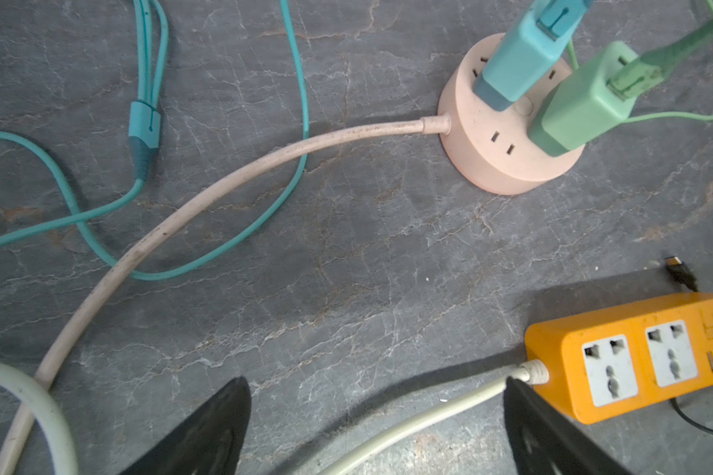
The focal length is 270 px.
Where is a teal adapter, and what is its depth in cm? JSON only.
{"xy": [531, 48], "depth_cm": 13.6}
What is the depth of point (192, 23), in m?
0.179
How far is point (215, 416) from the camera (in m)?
0.074
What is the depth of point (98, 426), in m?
0.140
